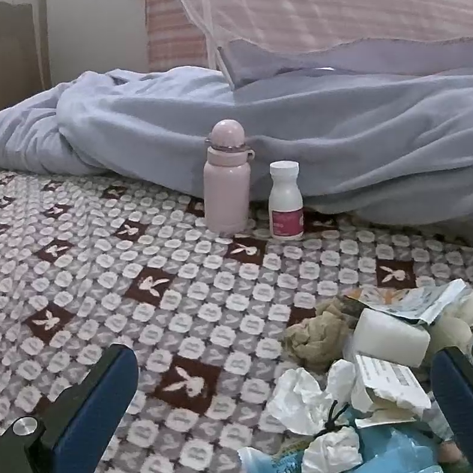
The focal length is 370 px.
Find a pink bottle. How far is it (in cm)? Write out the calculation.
Location: (225, 179)
Endpoints: (203, 176), (249, 180)
Size in the image = sqrt((249 - 203)^2 + (180 - 176)^2) = 46 px
True size: about 6.8 cm
Depth = focal length * true size / size in the image = 370 * 6.8 / 46 = 54.7 cm
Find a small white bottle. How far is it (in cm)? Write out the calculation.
Location: (285, 200)
Endpoints: (286, 160), (286, 238)
Size in the image = 238 - 160 = 78 px
True size: about 11.0 cm
Depth = focal length * true size / size in the image = 370 * 11.0 / 78 = 52.2 cm
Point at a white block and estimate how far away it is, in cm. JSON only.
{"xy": [389, 341], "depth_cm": 27.9}
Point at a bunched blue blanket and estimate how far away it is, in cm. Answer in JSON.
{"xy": [410, 161], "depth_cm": 43.5}
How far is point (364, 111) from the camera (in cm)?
48.5
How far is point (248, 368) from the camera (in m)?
0.344
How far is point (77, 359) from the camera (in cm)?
32.7
